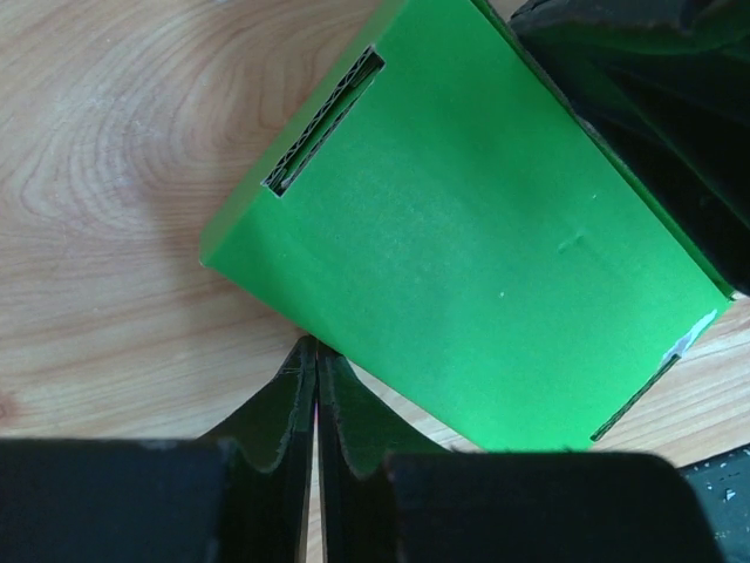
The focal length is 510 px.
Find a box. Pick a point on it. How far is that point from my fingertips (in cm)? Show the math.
Where the fingertips would meet: pixel (316, 345), depth ~ 14.9 cm
Box: pixel (434, 223), depth ~ 12.1 cm
Forward = object depth - fingertip depth = 12.1 - 14.9 = -2.8 cm
Right of the fingertips ~ 2.9 cm
Down from the fingertips ~ -3.2 cm
Total distance = sqrt(forward**2 + right**2 + down**2) = sqrt((-2.8)**2 + 2.9**2 + (-3.2)**2) = 5.1 cm
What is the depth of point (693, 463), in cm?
20.3
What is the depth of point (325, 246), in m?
0.119
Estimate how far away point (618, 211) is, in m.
0.126
